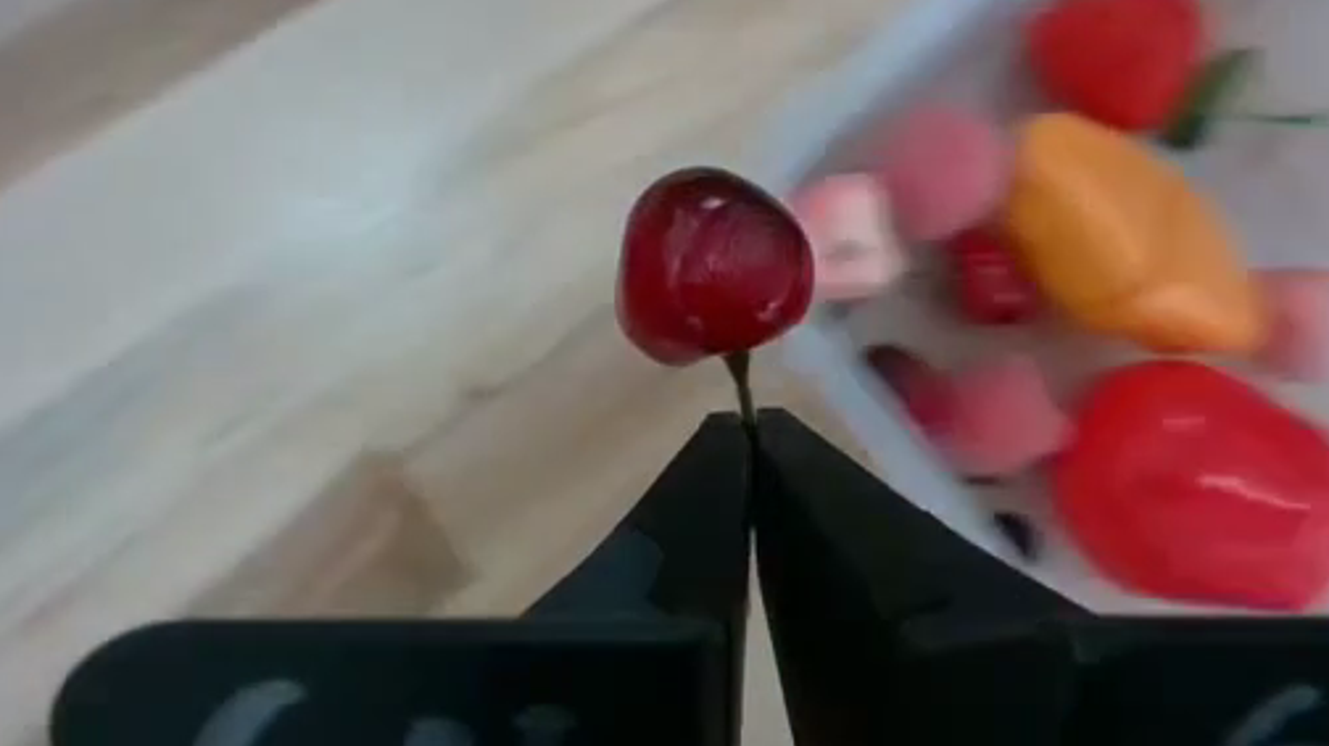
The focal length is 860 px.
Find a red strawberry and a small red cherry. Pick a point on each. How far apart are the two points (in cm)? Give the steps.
Red strawberry: at (1116, 40), depth ≈ 20.4 cm
Small red cherry: at (992, 288), depth ≈ 20.5 cm
Offset across the image ≈ 6.7 cm
Depth offset = 20.5 - 20.4 = 0.1 cm
Total distance = √(offset across the image² + depth offset²) = √(6.7² + 0.1²) = 6.7 cm
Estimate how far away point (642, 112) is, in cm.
21.1
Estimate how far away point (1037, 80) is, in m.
0.230
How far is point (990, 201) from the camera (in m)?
0.197
